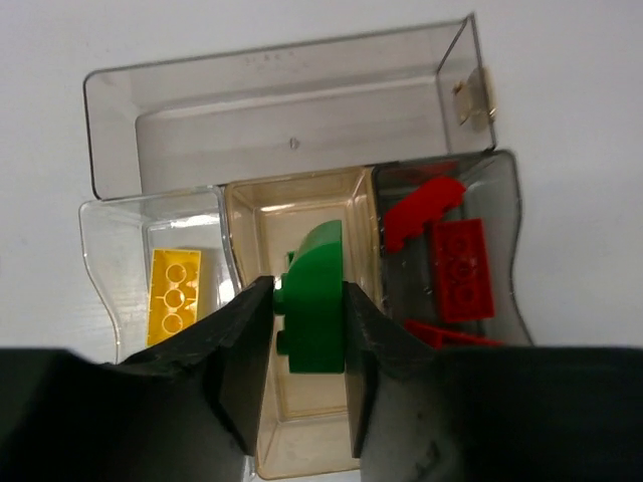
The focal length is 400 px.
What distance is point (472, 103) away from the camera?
0.775 ft

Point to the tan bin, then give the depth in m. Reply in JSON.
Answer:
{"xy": [301, 417], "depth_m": 0.269}

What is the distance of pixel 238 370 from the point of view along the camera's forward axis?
0.318 ft

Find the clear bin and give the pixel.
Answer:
(105, 241)

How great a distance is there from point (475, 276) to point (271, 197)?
13.9cm

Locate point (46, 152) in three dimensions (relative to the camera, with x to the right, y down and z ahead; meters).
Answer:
(-0.198, -0.067, 0.281)

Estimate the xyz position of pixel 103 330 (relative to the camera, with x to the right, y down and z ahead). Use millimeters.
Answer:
(-152, 60, 273)

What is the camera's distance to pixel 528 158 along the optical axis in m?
0.279

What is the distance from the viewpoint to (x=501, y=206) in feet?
0.746

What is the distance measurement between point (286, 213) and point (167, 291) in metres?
0.094

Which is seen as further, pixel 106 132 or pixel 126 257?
pixel 126 257

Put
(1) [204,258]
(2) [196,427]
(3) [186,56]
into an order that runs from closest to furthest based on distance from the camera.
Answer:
(2) [196,427] → (1) [204,258] → (3) [186,56]

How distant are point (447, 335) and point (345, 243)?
0.091 meters

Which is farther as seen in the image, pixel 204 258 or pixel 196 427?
pixel 204 258

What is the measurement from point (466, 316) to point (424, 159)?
0.103 m

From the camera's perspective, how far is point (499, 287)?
24.1cm

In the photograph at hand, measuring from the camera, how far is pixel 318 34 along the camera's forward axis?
0.937 feet

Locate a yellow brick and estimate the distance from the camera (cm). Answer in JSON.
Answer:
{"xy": [173, 291], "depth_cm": 25.0}

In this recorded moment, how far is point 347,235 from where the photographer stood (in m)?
0.275

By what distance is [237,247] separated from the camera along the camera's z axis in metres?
0.218

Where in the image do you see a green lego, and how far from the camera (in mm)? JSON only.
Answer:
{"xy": [316, 286], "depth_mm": 132}
